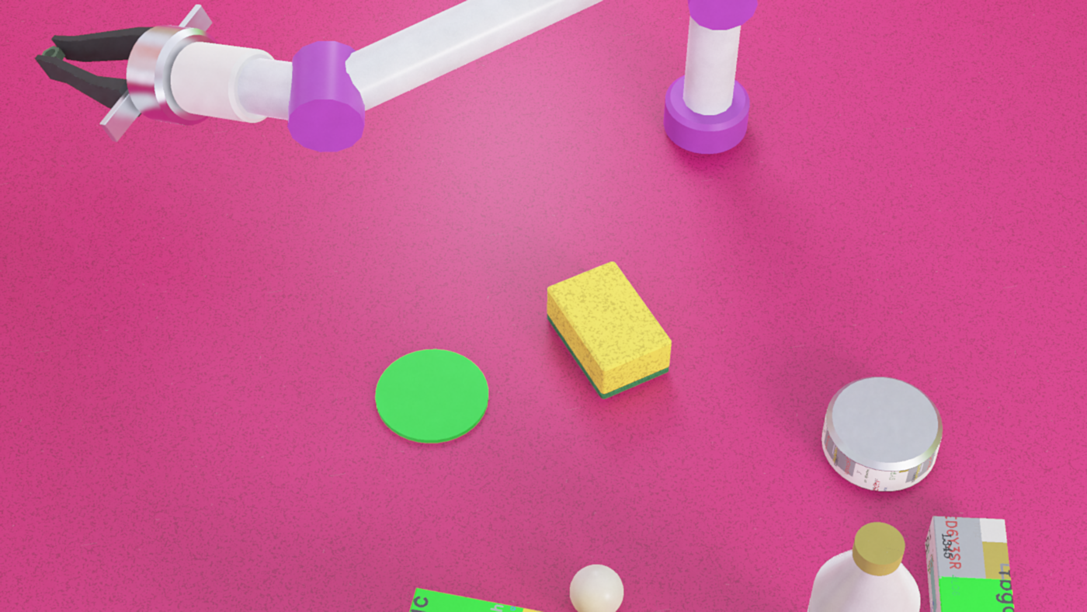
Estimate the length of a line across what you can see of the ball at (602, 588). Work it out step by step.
True span ≈ 3.6 cm
Edge pixels: (570, 588), (623, 588)
Span in pixels = 623 − 570 = 53 px
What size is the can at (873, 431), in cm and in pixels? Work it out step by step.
True span ≈ 8.3 cm
Edge pixels: (825, 418), (937, 450)
Span in pixels = √((937 − 825)² + (450 − 418)²) = 116 px
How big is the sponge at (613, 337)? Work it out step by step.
True span ≈ 9.9 cm
Edge pixels: (573, 276), (644, 382)
Span in pixels = √((644 − 573)² + (382 − 276)²) = 128 px
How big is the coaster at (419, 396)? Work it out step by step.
True span ≈ 8.4 cm
Edge pixels: (376, 396), (487, 396)
Span in pixels = 487 − 376 = 111 px
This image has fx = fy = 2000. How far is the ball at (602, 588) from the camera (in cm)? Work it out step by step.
Distance = focal length × true span / span in pixels = 2000 × 3.6 / 53 = 135.8 cm
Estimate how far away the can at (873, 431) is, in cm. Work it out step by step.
Distance = focal length × true span / span in pixels = 2000 × 8.3 / 116 = 143.1 cm
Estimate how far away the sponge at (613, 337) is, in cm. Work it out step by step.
Distance = focal length × true span / span in pixels = 2000 × 9.9 / 128 = 154.7 cm
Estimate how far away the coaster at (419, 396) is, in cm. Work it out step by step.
Distance = focal length × true span / span in pixels = 2000 × 8.4 / 111 = 151.4 cm
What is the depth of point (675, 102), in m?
1.67
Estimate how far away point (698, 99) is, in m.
1.65
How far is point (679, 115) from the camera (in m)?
1.66
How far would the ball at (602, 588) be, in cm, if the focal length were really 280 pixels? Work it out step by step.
Distance = focal length × true span / span in pixels = 280 × 3.6 / 53 = 19.0 cm
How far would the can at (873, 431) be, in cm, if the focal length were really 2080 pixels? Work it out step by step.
Distance = focal length × true span / span in pixels = 2080 × 8.3 / 116 = 148.8 cm
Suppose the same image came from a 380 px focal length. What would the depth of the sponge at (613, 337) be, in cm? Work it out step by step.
Distance = focal length × true span / span in pixels = 380 × 9.9 / 128 = 29.4 cm
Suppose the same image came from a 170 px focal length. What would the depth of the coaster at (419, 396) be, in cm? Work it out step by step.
Distance = focal length × true span / span in pixels = 170 × 8.4 / 111 = 12.9 cm
